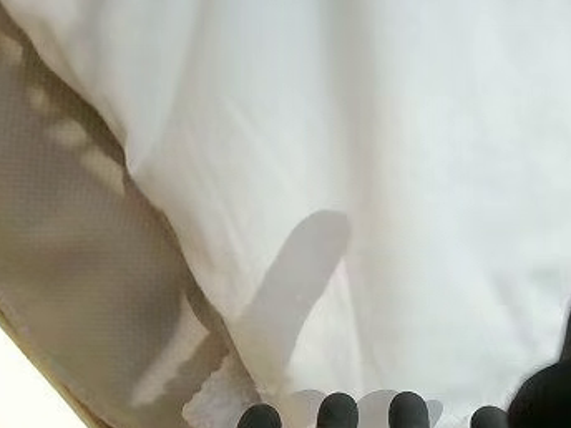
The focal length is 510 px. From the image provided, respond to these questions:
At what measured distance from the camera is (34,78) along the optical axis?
0.30m

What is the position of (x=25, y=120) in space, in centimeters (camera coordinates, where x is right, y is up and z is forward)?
(-13.0, 4.5, 30.1)

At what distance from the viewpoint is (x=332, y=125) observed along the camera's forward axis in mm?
227

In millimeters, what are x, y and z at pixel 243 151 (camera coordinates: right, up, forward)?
(-16, 25, 225)

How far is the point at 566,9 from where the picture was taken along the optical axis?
24.1 cm

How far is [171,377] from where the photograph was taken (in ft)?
0.96

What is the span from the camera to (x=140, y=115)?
0.23 m

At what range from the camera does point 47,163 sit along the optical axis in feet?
0.99

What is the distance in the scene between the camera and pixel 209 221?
221 mm

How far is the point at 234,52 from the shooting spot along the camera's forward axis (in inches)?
9.07

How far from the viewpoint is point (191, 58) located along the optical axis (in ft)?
0.76

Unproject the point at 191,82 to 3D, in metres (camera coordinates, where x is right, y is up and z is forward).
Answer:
(-0.036, 0.053, 0.231)
